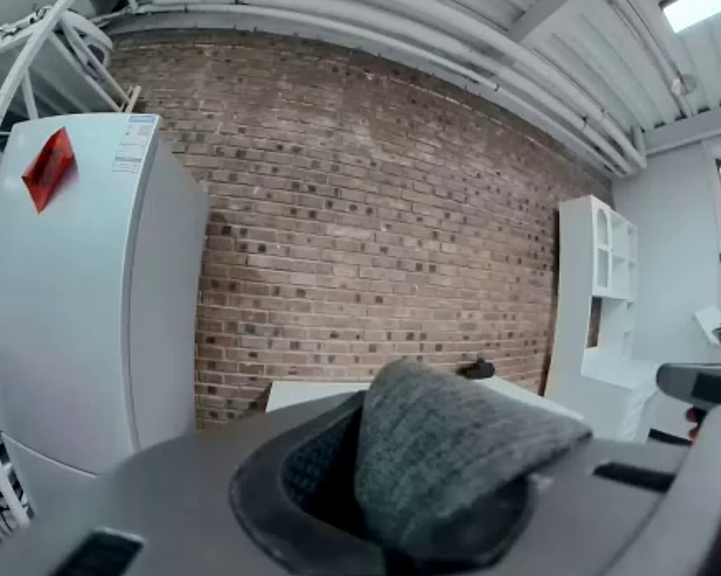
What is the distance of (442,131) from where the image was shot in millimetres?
1234

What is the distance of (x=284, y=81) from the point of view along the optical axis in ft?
3.272

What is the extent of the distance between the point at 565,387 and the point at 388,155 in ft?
5.966

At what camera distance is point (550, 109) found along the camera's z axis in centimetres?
126.7

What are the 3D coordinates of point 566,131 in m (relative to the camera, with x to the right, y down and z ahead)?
(1.587, -1.187, 1.360)

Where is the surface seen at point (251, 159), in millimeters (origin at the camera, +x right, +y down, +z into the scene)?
(-495, -573, 990)

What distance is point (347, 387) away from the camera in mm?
1114

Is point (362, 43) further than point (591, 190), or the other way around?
point (591, 190)

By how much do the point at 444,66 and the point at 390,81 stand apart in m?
0.433

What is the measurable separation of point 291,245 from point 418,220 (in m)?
0.634

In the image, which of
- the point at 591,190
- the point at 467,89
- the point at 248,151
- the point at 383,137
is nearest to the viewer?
the point at 248,151

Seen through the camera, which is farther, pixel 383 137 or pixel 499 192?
pixel 499 192

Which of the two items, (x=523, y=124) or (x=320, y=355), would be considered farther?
(x=523, y=124)

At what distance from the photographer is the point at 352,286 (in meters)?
1.137

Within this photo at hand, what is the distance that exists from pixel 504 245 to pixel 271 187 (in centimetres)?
133.1

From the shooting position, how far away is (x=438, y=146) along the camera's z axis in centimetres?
122.7

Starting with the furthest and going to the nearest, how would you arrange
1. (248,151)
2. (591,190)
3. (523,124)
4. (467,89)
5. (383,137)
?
(591,190) > (523,124) > (467,89) > (383,137) > (248,151)

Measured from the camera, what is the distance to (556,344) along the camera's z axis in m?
1.428

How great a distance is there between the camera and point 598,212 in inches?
48.53

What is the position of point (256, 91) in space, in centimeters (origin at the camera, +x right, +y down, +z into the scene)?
(-51.9, -95.4, 96.7)

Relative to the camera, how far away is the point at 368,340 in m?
1.170

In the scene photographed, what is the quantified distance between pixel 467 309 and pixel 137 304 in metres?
1.393

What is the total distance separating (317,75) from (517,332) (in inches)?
75.10
